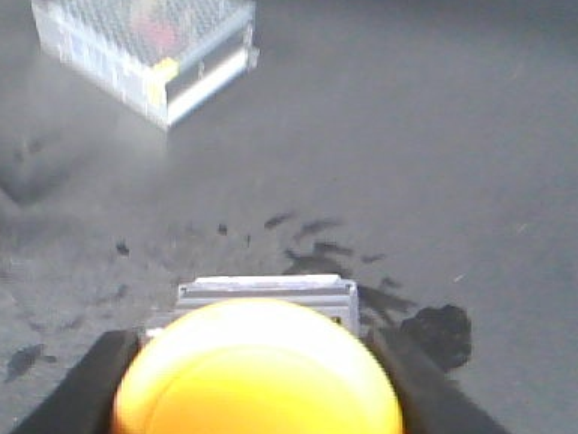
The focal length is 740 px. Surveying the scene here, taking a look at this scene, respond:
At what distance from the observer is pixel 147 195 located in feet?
1.503

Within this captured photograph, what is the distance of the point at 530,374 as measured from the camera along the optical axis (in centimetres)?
40.6

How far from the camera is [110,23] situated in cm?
50.0

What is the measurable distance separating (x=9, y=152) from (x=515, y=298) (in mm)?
322

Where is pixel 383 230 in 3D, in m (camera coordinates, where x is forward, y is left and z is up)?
(0.458, -0.058, -0.008)

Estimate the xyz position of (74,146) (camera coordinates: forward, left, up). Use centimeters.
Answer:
(47.8, 14.0, 4.6)

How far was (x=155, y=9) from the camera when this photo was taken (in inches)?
20.17

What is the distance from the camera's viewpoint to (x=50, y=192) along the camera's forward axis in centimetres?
45.3

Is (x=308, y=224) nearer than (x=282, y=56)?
Yes

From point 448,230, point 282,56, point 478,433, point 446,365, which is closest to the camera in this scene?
point 478,433

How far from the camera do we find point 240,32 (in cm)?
51.4

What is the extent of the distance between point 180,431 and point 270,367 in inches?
0.52

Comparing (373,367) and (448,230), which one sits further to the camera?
(448,230)

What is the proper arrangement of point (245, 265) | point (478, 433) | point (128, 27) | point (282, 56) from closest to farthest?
1. point (478, 433)
2. point (245, 265)
3. point (128, 27)
4. point (282, 56)

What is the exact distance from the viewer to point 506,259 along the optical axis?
45.3 cm

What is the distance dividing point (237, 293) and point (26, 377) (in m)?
0.144

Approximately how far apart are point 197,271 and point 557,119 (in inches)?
11.16

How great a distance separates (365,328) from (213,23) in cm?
23.6

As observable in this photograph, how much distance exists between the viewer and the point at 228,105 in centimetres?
51.6

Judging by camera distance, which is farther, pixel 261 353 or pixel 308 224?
pixel 308 224

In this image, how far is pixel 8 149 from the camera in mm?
472

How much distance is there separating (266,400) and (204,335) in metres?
0.011

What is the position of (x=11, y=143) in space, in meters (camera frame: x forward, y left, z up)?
(0.475, 0.180, 0.048)
